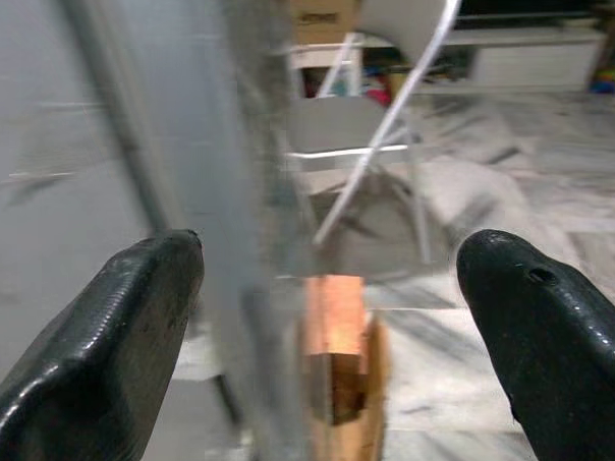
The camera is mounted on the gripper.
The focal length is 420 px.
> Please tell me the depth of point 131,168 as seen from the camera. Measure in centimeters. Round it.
That's 13 centimeters.
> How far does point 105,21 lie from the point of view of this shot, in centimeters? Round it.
About 11 centimeters from the camera.
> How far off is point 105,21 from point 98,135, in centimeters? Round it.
Just about 3 centimeters.
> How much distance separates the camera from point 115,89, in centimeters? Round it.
About 12 centimeters.
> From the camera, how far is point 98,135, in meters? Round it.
0.13 meters, roughly.
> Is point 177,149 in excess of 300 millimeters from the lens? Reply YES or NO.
NO
